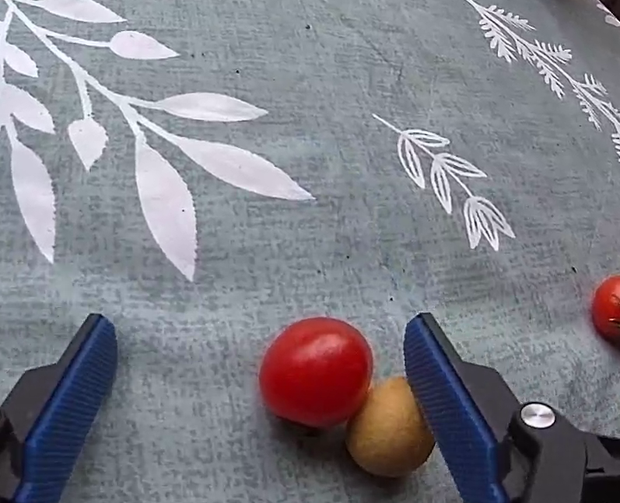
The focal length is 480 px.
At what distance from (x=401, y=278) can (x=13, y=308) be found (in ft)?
0.404

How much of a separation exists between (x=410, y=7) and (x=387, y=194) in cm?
15.1

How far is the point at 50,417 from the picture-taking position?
74 millimetres

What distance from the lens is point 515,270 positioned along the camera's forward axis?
0.182m

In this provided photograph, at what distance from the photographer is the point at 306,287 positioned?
150mm

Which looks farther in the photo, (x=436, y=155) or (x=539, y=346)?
(x=436, y=155)

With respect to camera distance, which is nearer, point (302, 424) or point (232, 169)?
point (302, 424)

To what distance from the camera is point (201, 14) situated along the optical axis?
19.8 cm

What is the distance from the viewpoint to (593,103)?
28.0cm

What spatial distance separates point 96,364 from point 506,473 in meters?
0.089

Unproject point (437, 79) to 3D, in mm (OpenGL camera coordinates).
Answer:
(67, 86, -229)

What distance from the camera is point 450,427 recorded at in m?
0.090

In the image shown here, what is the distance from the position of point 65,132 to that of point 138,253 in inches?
2.13

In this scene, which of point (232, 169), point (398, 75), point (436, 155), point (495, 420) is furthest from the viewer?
point (398, 75)

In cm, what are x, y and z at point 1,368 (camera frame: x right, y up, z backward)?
(-8.0, -3.4, -10.5)

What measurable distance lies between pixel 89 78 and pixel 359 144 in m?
0.110

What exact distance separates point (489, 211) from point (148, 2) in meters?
0.180

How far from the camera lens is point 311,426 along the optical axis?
0.114m

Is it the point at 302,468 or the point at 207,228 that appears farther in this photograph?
the point at 207,228

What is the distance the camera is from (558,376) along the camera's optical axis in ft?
0.516

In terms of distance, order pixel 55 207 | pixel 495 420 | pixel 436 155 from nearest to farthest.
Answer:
pixel 495 420, pixel 55 207, pixel 436 155

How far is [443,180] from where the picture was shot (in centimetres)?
19.3

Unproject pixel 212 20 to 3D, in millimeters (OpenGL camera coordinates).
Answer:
(-44, 106, -199)
